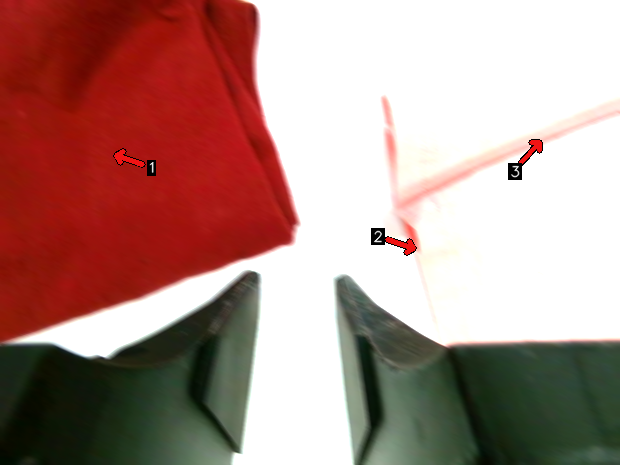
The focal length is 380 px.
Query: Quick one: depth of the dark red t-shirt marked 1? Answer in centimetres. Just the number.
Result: 19.9
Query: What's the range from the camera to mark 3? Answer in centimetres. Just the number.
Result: 22.3
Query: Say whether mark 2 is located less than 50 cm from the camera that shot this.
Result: yes
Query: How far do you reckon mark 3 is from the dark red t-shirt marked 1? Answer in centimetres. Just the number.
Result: 24.0
